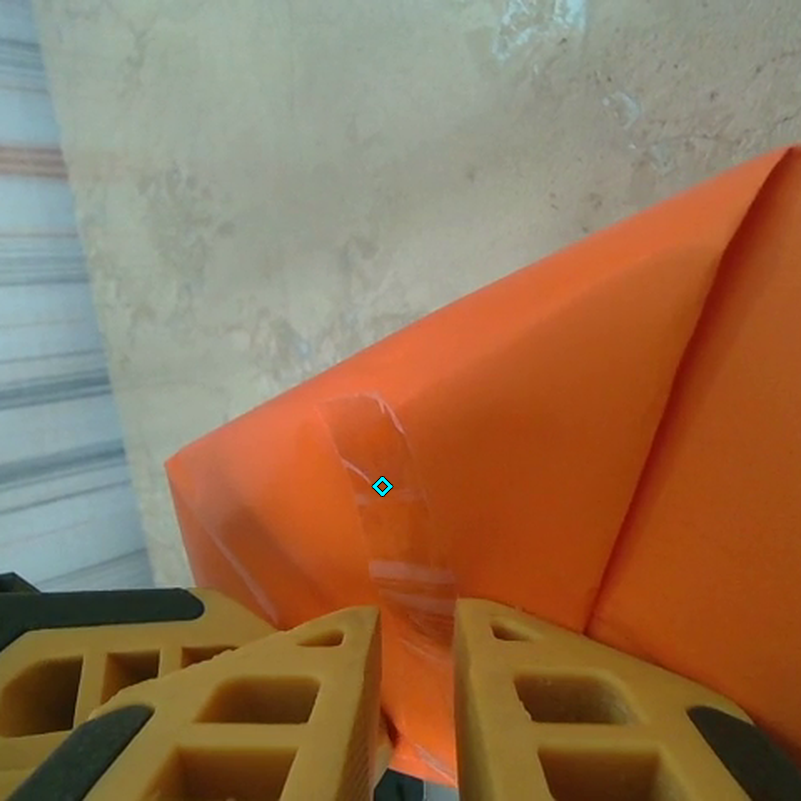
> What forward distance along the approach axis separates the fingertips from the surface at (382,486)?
1.1 cm.
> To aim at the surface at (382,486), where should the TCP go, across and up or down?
Left 0.6 cm; up 1.8 cm.
